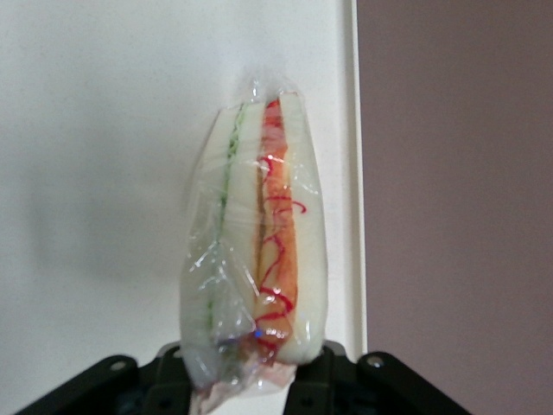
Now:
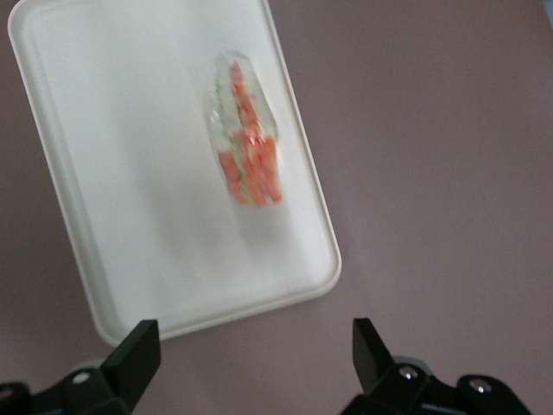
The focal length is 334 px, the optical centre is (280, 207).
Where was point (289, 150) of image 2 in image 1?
[329, 276]
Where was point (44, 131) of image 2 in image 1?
out of view
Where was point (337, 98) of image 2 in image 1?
[413, 210]
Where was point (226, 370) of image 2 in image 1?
out of view
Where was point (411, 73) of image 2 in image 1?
[511, 202]
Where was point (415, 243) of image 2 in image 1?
out of view
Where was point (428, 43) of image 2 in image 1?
[537, 169]
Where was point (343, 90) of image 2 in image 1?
[423, 201]
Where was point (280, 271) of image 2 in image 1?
out of view
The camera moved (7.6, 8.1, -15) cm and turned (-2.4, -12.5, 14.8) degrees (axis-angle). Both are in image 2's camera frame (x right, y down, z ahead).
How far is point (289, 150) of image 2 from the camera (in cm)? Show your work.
Same point in image 1: (329, 276)
Lens distortion: small
With the camera's turn undone = (329, 276) rotated by (2.4, 12.5, -14.8) degrees = (421, 240)
Shift in x = 421 - 289 = 132 px
Pixels from centre = 421 - 280 = 141 px
Depth = (focal length × move right - pixels from centre × move ahead) / shift = (334 × 7.6 - 141 × (-15)) / 132 = (2538.4 - (-2115)) / 132 = 4653.4 / 132 = 35.3 cm
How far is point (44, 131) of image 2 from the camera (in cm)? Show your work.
Same point in image 1: out of view, so can't triangulate
Depth by eye ≈ 35.4 cm
